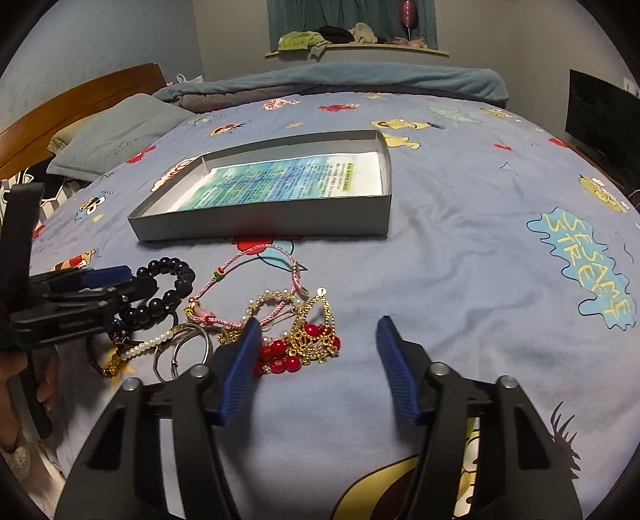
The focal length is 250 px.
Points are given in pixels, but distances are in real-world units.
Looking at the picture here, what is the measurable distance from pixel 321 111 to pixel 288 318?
2.178ft

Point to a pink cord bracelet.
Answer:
(256, 260)

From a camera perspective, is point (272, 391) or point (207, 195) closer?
point (272, 391)

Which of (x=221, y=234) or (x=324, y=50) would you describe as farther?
(x=324, y=50)

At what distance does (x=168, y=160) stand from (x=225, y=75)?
6.739 ft

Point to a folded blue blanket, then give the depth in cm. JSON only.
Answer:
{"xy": [340, 78], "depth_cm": 87.4}

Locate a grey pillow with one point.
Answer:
(120, 132)

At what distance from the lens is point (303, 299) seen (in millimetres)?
152

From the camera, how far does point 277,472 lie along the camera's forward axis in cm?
7.9

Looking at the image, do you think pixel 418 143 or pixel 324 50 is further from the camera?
pixel 324 50

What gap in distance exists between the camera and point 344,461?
0.079 meters

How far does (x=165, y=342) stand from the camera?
0.144 metres

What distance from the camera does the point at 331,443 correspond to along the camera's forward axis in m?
0.086

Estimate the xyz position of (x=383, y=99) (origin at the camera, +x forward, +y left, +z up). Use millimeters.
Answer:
(712, -235, 580)

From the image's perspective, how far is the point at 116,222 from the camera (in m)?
0.311

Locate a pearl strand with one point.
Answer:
(148,346)

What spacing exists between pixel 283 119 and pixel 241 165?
336 millimetres

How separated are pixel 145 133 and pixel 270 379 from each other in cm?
106.9

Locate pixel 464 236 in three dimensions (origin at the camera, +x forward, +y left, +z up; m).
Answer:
(0.175, -0.120, 0.022)

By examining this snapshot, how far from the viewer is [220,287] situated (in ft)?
0.570

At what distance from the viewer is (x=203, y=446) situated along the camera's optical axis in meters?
0.043
